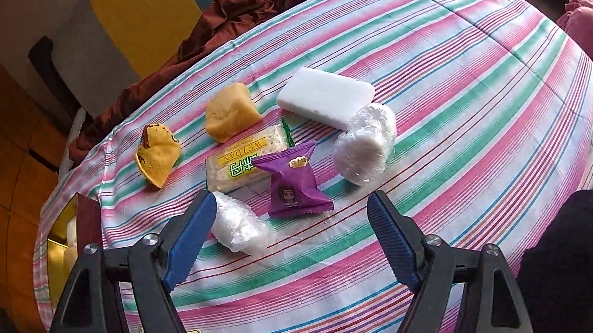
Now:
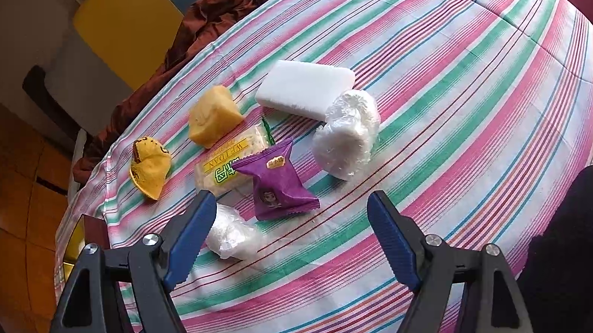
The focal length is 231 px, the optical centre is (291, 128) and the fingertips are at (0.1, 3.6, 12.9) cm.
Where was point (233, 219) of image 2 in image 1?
[247, 213]
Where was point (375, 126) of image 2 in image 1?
[392, 139]
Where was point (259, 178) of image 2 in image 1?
[281, 175]
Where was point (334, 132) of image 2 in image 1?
[356, 139]
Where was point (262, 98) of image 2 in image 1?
[285, 101]
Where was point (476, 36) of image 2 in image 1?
[487, 68]
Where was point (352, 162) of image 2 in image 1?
[369, 170]
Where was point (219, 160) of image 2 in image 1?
[235, 155]
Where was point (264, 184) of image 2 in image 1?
[285, 181]
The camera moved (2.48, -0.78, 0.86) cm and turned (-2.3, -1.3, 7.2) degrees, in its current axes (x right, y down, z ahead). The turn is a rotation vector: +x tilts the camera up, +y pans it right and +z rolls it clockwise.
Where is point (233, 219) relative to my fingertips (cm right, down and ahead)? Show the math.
In image 1: (247, 213)
Lens distortion: too large to triangulate
Depth by eye ≈ 17.9 cm
Right of the camera ≈ -4.9 cm
Down from the camera ≈ 7.6 cm
Offset = (right, down, depth) - fingertips = (-4.9, 7.6, 17.9) - (0.1, 3.6, 12.9) = (-5.0, 4.0, 5.0) cm
Would closing now pinch that exact spot? no
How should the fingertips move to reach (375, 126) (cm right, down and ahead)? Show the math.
In image 1: (392, 139)
Lens distortion: too large to triangulate
Depth by eye ≈ 17.1 cm
Right of the camera ≈ 6.6 cm
Down from the camera ≈ -0.2 cm
Offset = (right, down, depth) - fingertips = (6.6, -0.2, 17.1) - (0.1, 3.6, 12.9) = (6.5, -3.8, 4.2) cm
Would closing now pinch that exact spot? no
